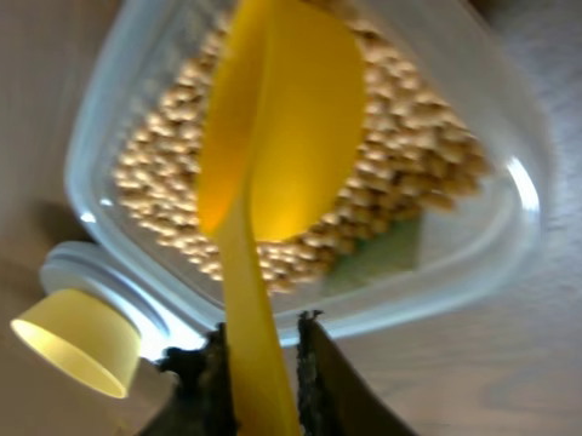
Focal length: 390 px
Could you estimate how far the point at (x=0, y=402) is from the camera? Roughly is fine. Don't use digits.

eighty-seven centimetres

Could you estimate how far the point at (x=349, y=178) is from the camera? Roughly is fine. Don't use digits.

fourteen centimetres

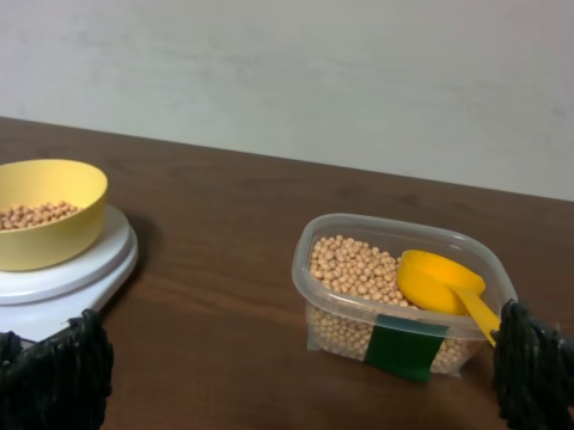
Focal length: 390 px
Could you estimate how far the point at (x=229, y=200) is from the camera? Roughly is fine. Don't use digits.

fifty centimetres

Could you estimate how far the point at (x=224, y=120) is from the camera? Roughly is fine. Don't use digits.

sixty-one centimetres

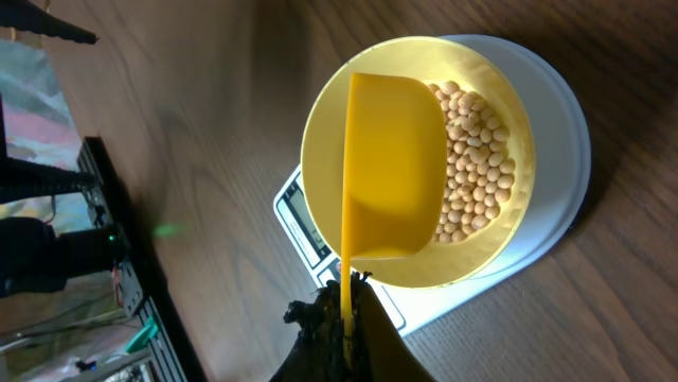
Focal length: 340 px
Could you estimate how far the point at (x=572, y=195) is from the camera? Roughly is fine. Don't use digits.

seventeen centimetres

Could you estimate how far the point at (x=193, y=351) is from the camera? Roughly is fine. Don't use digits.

forty-four centimetres

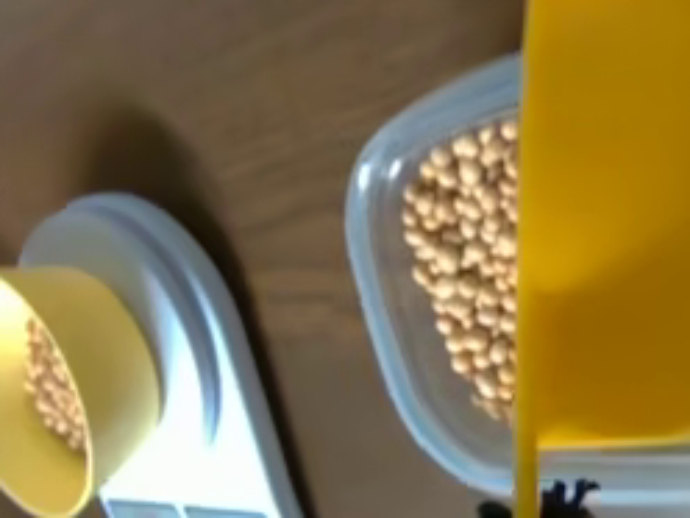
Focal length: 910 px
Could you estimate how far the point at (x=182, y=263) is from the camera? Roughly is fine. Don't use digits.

forty-three centimetres

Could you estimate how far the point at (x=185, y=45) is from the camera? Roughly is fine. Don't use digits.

forty-two centimetres

